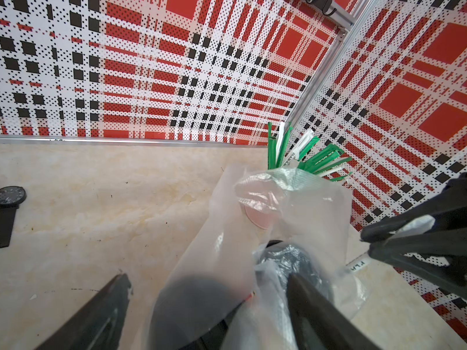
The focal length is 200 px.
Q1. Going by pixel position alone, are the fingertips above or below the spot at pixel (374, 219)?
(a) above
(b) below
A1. b

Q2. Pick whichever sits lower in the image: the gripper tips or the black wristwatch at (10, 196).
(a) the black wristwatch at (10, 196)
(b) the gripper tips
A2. b

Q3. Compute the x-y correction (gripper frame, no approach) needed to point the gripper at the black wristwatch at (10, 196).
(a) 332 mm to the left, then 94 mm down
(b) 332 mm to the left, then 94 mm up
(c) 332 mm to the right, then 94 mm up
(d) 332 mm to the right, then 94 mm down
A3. a

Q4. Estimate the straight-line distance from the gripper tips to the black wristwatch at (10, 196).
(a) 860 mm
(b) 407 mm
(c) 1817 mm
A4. b

